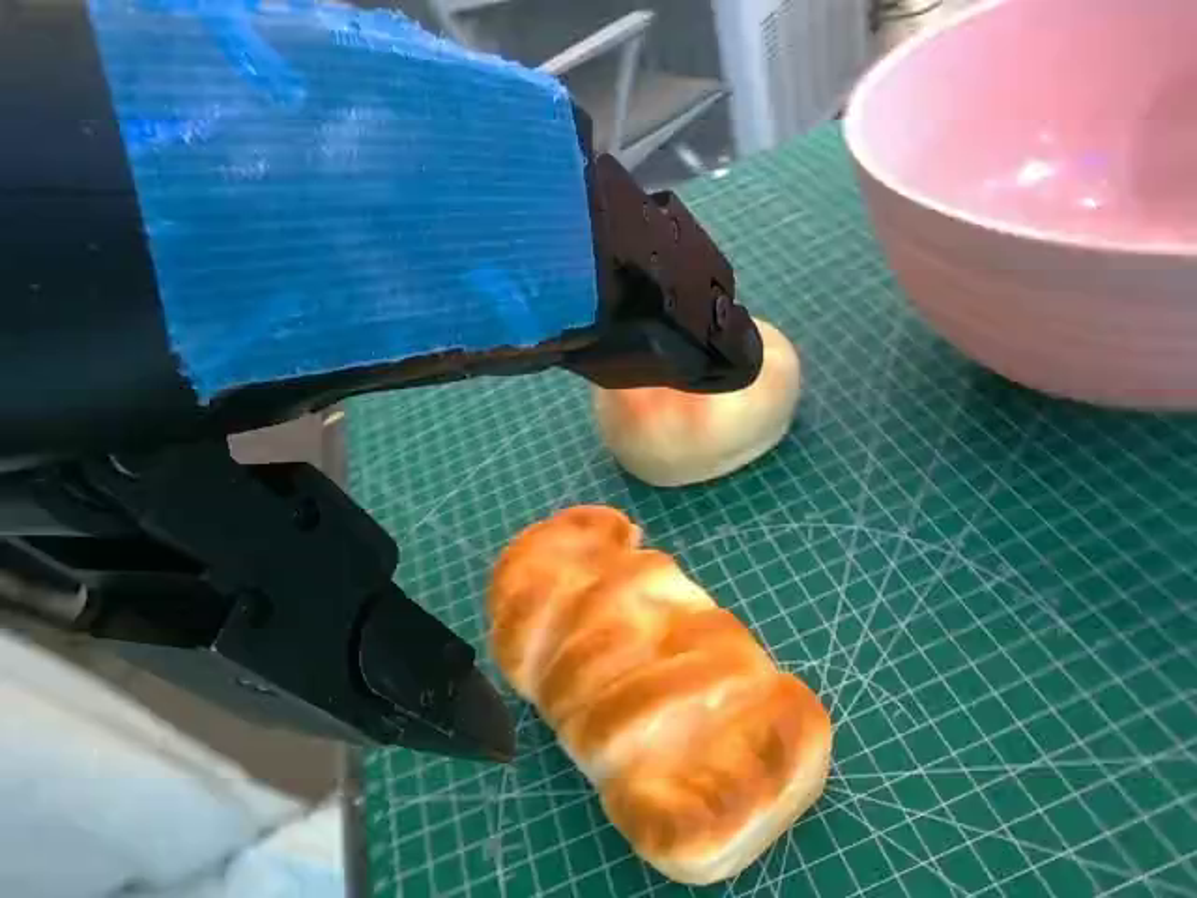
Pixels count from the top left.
**Is the width of the bread @ <700, 743> above 10 cm? Answer yes or no.**
No.

**What is the true 3D distance from the bread @ <700, 743> to the pink bowl @ <1023, 139>? Answer in centimeters. No need to be exact.**
28

**Tell me the actual length of the bread @ <700, 743>. Answer in centimeters. No need to be exact.**
11

**What is the distance between the camera and the bread @ <700, 743>? Answer in centimeters. No need to be exact.**
17

**Give the depth of the pink bowl @ <1023, 139> relative to the camera. Answer in centimeters. No need to be exact.**
30

